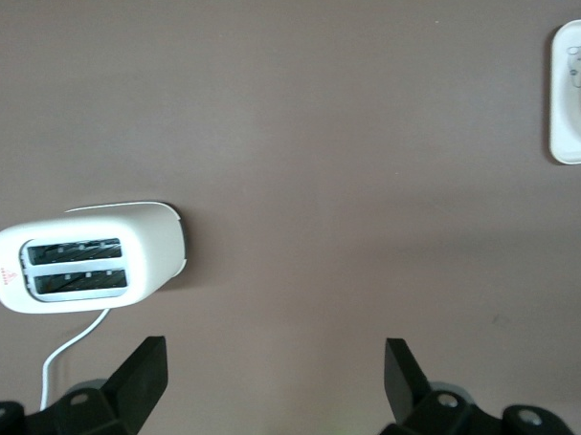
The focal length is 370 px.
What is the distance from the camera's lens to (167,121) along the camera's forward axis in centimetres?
62.0

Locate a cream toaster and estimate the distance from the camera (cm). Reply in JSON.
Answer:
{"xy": [85, 260], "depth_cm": 51.4}

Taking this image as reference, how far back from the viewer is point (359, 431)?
684 mm

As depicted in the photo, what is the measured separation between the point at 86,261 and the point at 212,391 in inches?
13.54

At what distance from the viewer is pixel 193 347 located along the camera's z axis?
2.220ft

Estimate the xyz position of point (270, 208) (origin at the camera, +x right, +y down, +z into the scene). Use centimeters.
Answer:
(-3.4, -1.4, 63.2)

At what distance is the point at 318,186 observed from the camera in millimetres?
623

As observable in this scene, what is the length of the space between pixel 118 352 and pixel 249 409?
0.265m

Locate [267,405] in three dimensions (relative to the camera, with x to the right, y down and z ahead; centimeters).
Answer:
(-4.2, 35.1, 68.5)

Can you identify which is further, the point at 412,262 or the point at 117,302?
the point at 412,262

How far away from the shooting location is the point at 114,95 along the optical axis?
0.618 metres

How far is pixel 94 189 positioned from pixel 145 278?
0.763ft

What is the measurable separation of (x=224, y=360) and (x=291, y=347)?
12.6cm

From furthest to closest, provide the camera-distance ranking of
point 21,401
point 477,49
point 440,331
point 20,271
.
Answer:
1. point 21,401
2. point 440,331
3. point 477,49
4. point 20,271

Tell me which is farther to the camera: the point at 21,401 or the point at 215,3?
the point at 21,401

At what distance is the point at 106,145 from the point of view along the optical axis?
631 mm

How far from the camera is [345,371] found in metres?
0.668

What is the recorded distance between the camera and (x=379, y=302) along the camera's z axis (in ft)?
2.121
